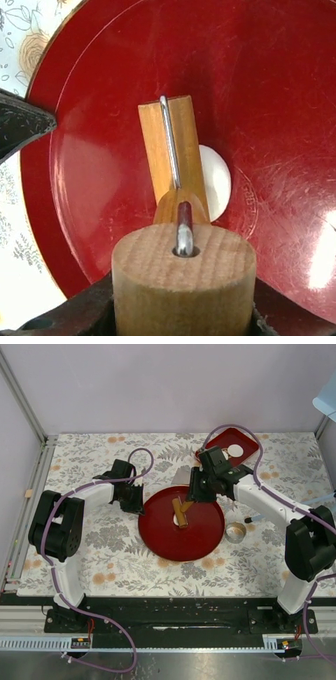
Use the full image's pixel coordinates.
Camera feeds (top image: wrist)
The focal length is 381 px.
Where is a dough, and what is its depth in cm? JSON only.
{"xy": [218, 182], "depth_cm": 23.8}
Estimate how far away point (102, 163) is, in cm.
29.2
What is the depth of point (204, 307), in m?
0.076
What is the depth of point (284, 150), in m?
0.235
